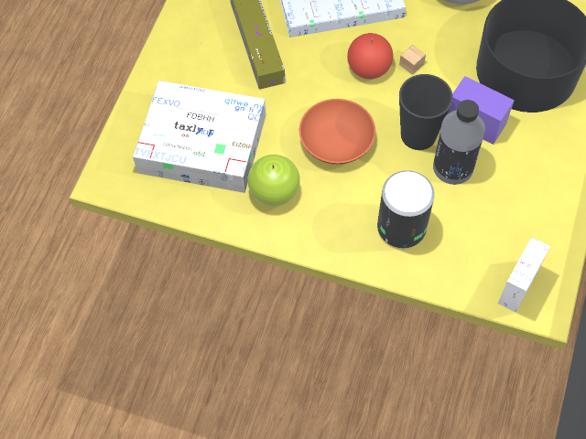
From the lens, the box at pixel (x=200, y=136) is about 5.0 feet away.
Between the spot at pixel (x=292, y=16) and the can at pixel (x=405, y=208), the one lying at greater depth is the spot at pixel (x=292, y=16).
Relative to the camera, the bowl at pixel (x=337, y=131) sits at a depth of 5.2 feet.
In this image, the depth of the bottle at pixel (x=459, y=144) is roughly 4.8 feet.
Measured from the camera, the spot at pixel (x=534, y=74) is 5.4 feet away.
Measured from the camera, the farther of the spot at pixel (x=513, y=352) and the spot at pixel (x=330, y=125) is the spot at pixel (x=513, y=352).
